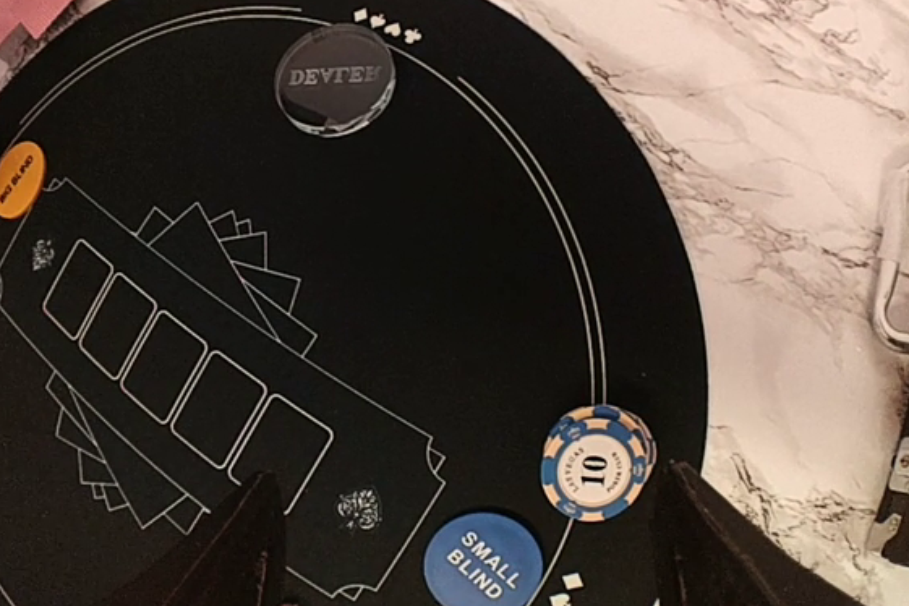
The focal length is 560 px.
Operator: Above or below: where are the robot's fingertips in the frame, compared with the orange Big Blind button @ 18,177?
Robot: below
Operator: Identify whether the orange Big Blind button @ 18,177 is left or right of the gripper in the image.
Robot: left
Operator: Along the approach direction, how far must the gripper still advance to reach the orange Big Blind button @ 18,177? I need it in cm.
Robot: 18.8 centimetres
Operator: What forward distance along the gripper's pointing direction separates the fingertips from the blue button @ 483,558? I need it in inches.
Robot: 2.3 inches
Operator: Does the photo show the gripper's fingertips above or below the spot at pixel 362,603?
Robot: above
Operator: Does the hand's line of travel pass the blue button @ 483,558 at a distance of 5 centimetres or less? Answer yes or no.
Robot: no
